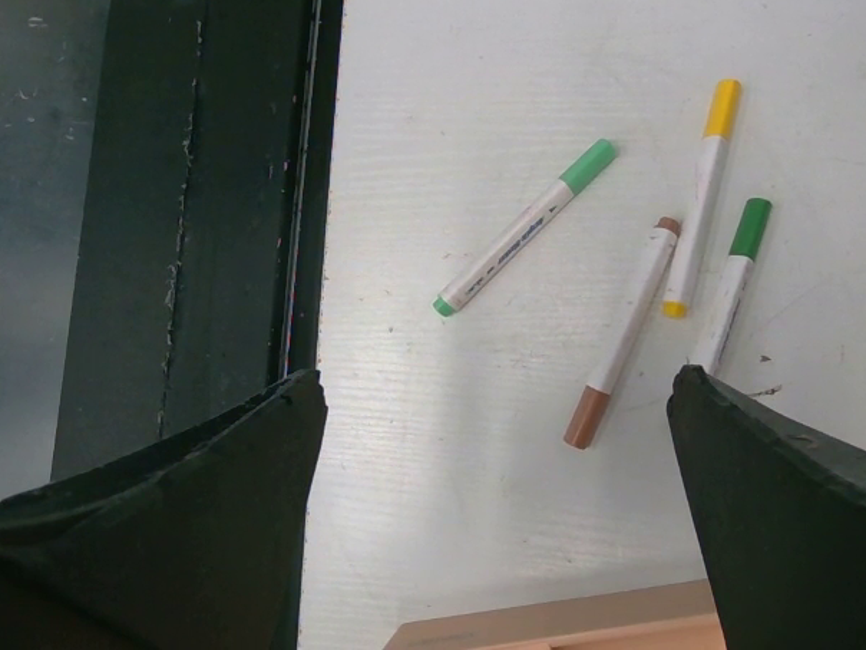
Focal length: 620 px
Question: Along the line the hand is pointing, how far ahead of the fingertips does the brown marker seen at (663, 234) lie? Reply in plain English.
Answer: 144 millimetres along the approach axis.

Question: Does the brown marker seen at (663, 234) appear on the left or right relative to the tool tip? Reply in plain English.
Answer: Right, as far as I can tell.

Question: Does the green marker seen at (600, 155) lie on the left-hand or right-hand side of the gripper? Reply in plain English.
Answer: Right, I think.

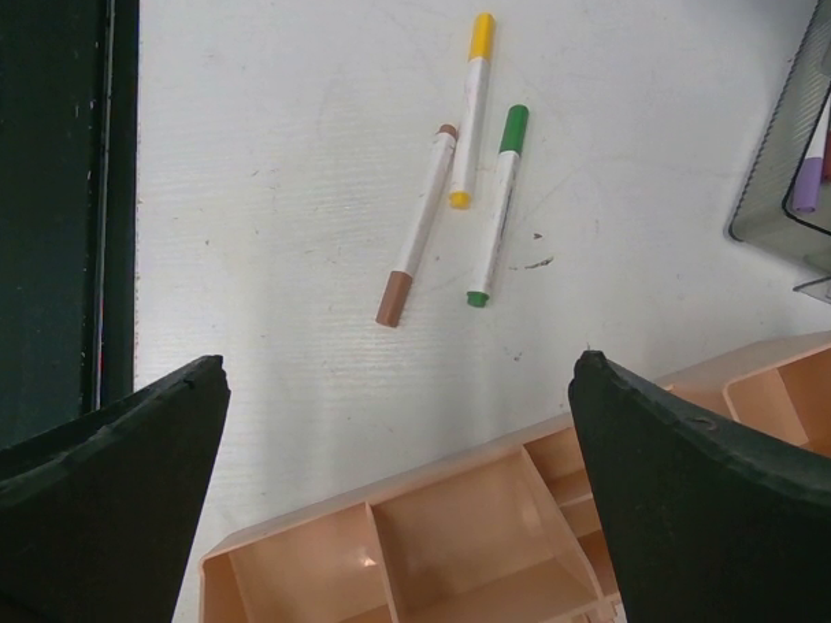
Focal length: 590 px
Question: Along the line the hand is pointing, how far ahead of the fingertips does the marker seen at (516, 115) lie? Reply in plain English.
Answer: 225 millimetres along the approach axis.

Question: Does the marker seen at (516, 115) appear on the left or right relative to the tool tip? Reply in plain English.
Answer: Right, as far as I can tell.

